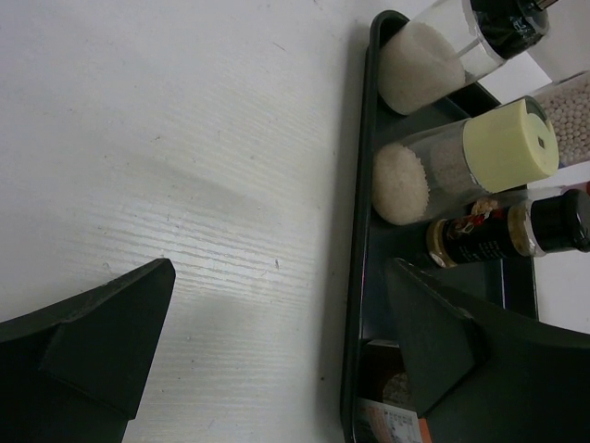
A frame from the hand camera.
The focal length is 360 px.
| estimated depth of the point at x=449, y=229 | 0.288 metres |
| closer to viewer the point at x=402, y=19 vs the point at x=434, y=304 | the point at x=434, y=304 |
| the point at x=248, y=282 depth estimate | 0.197 metres |
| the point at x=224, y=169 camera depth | 0.202 metres |
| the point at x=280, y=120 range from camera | 0.234 metres |
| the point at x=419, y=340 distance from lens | 0.111 metres |
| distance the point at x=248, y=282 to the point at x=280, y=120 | 0.106 metres |
